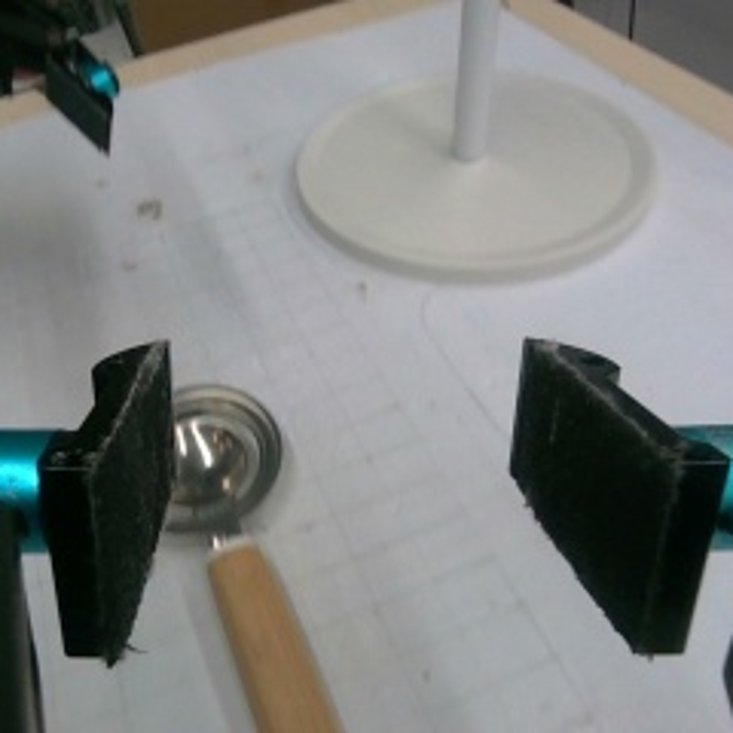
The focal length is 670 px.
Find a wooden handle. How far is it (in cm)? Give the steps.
Location: (288, 697)
Endpoints: (234, 652), (301, 629)
Apparent size = √((301 - 234)² + (652 - 629)²) = 71 px
Physical size ≈ 2.3 cm
Distance = focal length × physical size / apparent size = 670 × 2.3 / 71 = 21.7 cm
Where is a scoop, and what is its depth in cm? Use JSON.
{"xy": [227, 429], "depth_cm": 28.9}
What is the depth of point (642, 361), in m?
0.295
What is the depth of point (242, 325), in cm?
34.3
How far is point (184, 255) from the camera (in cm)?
38.7
